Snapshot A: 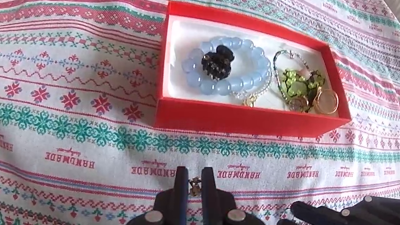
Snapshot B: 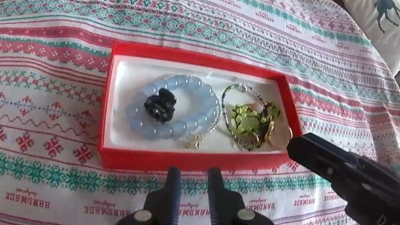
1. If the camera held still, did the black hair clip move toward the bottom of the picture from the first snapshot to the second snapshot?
yes
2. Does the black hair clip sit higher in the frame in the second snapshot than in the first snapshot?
no
